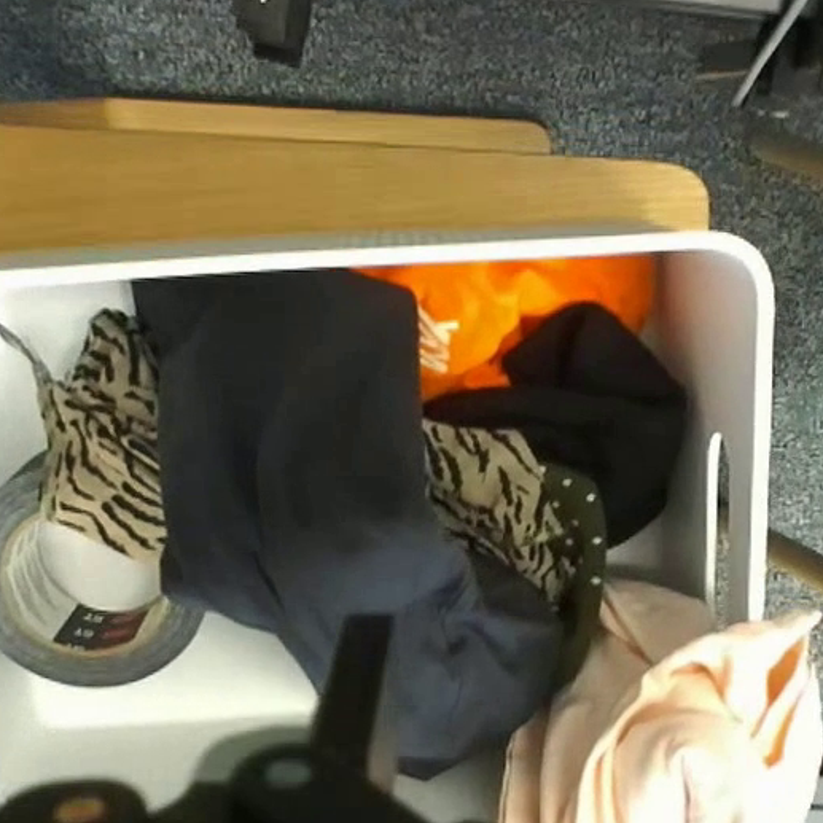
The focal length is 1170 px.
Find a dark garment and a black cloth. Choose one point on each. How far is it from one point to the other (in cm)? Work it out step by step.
Dark garment: at (591, 403), depth ≈ 53.8 cm
Black cloth: at (308, 546), depth ≈ 42.5 cm
Difference in the image plane ≈ 12.8 cm
Depth difference = 53.8 − 42.5 = 11.3 cm
Distance = √(difference in the image plane² + depth difference²) = √(12.8² + 11.3²) = 17.1 cm
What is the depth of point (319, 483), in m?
0.432
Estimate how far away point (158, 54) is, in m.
1.168
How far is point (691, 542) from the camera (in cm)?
56.2
